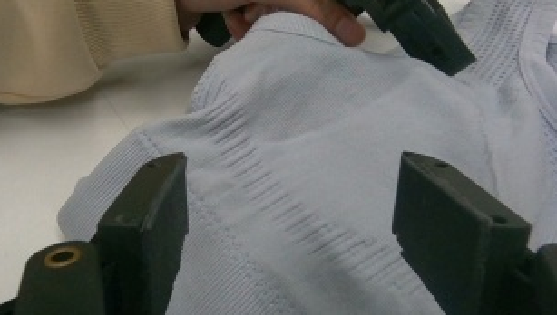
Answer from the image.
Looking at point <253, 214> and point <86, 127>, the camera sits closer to point <253, 214>.
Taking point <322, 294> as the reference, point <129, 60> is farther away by 0.125 meters.
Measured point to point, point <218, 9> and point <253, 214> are 0.136 meters apart.
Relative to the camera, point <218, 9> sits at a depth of 0.233 meters.
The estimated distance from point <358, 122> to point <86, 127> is 0.160 meters.
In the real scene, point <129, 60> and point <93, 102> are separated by 0.044 meters, point to point.
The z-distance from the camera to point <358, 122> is 0.183 meters.
